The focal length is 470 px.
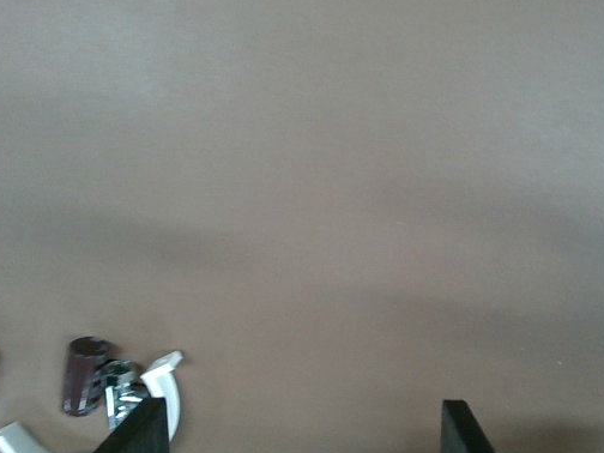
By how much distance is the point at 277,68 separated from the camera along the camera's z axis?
343 millimetres

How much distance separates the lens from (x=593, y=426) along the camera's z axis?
15.16 inches

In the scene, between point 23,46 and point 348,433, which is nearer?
point 23,46

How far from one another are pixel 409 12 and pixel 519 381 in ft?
1.02

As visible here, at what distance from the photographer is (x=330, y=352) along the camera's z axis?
389 millimetres

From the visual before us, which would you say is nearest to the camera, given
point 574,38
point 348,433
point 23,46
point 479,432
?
point 479,432

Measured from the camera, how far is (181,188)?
36.9 centimetres

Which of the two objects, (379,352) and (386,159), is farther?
(379,352)

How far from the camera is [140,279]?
1.272ft

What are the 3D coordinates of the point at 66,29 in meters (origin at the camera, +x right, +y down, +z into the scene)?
(-0.168, -0.141, 0.350)

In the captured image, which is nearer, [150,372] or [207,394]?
[150,372]

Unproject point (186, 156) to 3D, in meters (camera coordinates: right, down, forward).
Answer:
(-0.087, -0.053, 0.363)

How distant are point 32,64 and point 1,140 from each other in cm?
6.4

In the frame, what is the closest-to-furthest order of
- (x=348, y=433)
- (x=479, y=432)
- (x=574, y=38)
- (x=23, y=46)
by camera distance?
1. (x=479, y=432)
2. (x=574, y=38)
3. (x=23, y=46)
4. (x=348, y=433)

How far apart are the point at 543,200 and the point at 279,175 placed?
0.20 metres

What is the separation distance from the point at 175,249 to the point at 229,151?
0.299ft

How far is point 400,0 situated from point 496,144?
0.12 meters

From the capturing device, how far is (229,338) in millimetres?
393

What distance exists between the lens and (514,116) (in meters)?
0.34

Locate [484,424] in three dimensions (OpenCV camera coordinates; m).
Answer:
(0.162, 0.176, 0.393)

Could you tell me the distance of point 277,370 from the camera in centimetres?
39.7

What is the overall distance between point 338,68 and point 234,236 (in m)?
0.15

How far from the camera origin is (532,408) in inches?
15.19
